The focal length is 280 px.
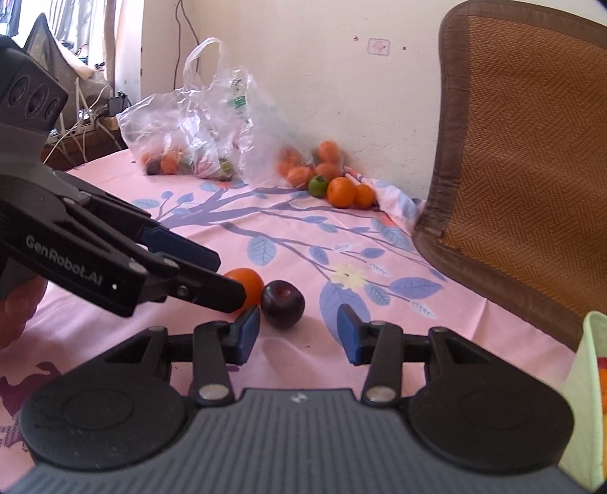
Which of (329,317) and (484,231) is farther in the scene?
(484,231)

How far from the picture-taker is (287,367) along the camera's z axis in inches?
5.83

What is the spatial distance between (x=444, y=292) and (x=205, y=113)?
0.410 m

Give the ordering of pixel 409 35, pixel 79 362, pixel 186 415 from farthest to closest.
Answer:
pixel 409 35 → pixel 79 362 → pixel 186 415

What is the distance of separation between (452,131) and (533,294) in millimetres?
200

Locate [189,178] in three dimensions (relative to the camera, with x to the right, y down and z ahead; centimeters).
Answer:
(-15.5, -9.5, 38.5)

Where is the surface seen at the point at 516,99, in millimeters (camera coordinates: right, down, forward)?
(231, -151, 198)

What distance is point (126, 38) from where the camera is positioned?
581 millimetres

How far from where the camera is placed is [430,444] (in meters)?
0.039

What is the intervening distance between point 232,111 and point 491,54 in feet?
1.205

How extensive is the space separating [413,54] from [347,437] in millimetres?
380

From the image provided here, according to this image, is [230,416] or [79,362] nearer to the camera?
[230,416]

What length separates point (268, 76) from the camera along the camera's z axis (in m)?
0.454

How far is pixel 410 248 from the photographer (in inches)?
10.92

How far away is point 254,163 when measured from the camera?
0.343m

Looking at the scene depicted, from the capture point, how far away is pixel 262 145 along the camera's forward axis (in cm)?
33.9

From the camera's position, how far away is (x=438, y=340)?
7.9cm

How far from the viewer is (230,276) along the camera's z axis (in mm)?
176

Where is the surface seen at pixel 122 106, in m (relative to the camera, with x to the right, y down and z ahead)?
(-0.454, -0.359, 0.572)

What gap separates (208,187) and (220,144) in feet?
0.247

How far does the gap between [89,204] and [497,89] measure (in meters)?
0.372

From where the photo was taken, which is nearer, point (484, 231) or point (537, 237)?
point (537, 237)

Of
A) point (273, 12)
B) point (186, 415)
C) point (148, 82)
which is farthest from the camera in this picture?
point (148, 82)
